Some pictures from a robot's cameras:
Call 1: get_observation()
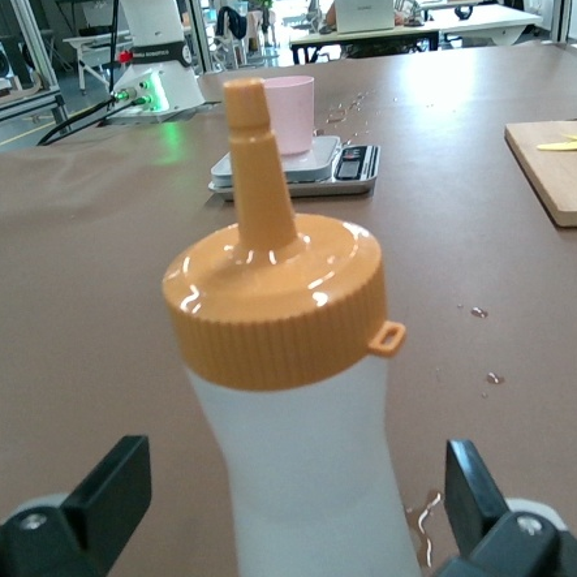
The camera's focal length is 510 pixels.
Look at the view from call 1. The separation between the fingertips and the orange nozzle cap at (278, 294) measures 81 mm.
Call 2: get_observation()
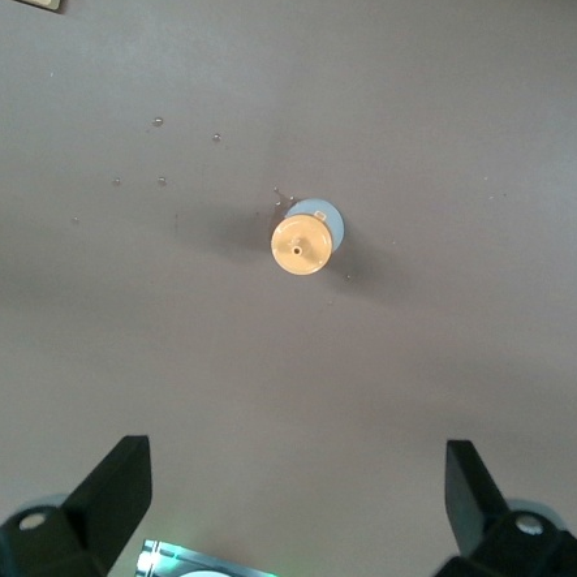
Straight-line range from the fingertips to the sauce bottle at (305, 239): 288 mm.
